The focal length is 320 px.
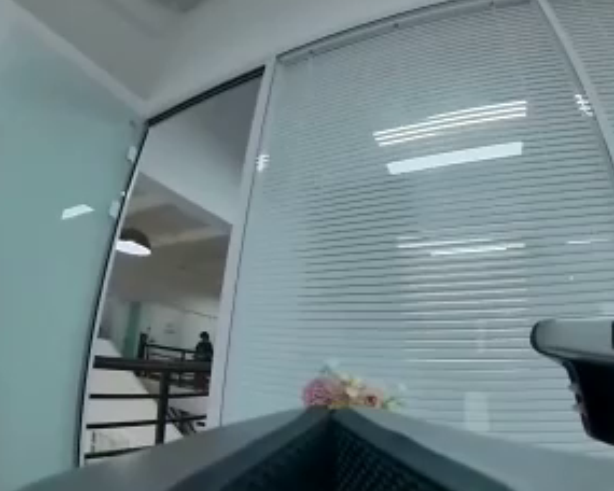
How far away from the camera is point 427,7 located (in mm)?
1095

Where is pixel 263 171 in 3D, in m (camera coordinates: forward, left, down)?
(1.196, 0.162, -0.278)

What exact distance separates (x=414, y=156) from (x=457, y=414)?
2.370 feet

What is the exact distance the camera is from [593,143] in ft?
2.223

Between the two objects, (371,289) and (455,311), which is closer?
(455,311)

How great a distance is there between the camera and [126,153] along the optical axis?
1712mm

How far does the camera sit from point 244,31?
1.679 metres

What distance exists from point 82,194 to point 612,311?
2.082 metres

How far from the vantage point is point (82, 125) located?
1474mm

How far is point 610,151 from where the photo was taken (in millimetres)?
641

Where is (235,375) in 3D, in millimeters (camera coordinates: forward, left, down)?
(935, 219, 394)

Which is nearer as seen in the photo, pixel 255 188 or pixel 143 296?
pixel 255 188

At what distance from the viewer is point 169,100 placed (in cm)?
176.2

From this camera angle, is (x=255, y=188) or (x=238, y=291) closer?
(x=238, y=291)

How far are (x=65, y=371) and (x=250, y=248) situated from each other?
1.150 metres

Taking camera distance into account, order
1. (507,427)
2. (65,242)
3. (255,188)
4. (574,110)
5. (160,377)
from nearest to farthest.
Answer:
(507,427)
(574,110)
(255,188)
(65,242)
(160,377)

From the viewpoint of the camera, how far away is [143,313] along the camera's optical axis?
2335 mm

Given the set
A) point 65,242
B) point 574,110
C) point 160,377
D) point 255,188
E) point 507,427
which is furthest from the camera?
point 160,377

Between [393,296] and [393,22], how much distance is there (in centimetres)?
112.5

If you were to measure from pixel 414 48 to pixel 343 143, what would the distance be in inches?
19.57

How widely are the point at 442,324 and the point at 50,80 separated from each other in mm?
1989

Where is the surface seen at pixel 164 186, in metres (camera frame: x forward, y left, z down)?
(2.164, 0.990, -0.413)

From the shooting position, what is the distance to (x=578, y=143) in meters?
0.700
